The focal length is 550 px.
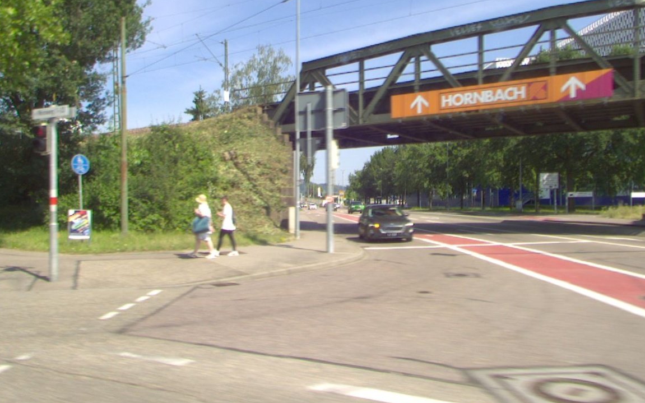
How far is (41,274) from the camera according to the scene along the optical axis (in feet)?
37.5

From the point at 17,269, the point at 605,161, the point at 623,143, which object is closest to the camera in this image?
the point at 17,269

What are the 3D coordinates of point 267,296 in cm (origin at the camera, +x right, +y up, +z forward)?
(-93, -151, 910)

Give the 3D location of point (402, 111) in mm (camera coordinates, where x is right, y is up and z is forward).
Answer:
(3652, 4018, 25767)

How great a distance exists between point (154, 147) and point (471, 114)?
45.9ft

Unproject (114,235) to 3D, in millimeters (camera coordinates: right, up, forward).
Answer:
(-7575, -1195, 19550)

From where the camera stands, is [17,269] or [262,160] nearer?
[17,269]

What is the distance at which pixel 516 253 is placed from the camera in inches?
626

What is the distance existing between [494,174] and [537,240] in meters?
53.0

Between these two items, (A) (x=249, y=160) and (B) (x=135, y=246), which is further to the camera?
(A) (x=249, y=160)

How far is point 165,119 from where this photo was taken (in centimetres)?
2577

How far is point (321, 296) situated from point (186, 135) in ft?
61.3

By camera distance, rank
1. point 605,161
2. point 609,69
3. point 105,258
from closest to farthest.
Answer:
point 105,258 → point 609,69 → point 605,161

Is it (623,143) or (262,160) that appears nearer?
(262,160)

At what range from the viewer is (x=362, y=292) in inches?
370

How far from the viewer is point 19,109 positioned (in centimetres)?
2650

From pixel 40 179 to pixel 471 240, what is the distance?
19.8 m

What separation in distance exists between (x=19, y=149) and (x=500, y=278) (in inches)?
979

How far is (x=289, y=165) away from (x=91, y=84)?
10.6 metres

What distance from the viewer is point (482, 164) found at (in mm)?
74151

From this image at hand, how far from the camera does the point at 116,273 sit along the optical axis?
1168 cm

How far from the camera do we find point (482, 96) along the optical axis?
78.4 ft

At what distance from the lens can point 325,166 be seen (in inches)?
618
